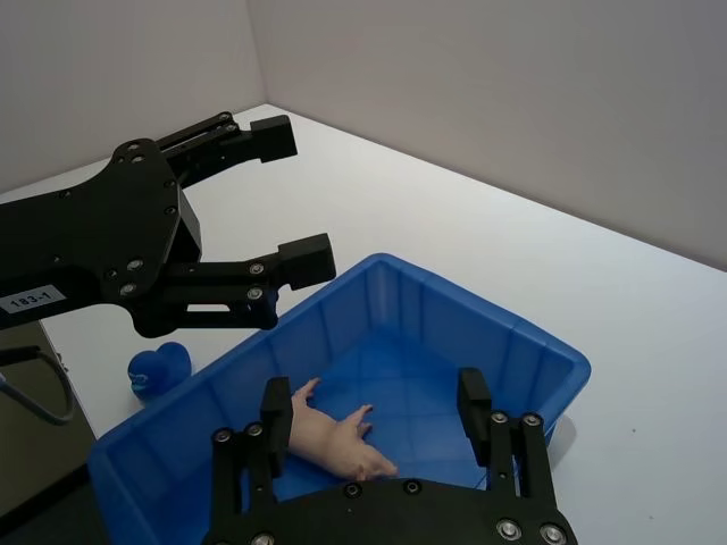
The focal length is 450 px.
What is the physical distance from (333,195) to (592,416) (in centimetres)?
38.9

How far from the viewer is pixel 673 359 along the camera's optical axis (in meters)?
0.347

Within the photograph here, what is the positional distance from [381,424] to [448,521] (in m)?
0.223

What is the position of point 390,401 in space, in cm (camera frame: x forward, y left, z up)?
(33.4, -2.2, -9.6)

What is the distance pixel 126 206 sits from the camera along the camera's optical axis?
16.8 centimetres

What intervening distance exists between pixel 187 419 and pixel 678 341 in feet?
1.237

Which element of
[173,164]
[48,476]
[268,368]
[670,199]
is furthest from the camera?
[48,476]

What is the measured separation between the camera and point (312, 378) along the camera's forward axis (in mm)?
352

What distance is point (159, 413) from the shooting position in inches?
10.35

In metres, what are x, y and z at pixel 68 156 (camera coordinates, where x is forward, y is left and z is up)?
(0.697, 0.460, 0.184)

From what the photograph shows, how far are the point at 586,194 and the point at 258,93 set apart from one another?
63.0cm

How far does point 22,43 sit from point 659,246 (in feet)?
2.708

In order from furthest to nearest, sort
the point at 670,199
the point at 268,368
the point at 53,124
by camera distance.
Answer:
the point at 53,124 > the point at 670,199 > the point at 268,368

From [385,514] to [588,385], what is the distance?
285 millimetres

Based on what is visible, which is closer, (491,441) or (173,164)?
(491,441)

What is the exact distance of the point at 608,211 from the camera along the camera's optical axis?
48.3cm

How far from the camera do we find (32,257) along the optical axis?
0.152 meters

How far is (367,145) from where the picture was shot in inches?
27.07

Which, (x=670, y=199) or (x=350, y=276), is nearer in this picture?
(x=350, y=276)

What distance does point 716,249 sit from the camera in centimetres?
42.1

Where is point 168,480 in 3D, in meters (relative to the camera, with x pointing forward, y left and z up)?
(0.287, 0.125, -0.135)

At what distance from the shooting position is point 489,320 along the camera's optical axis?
303mm
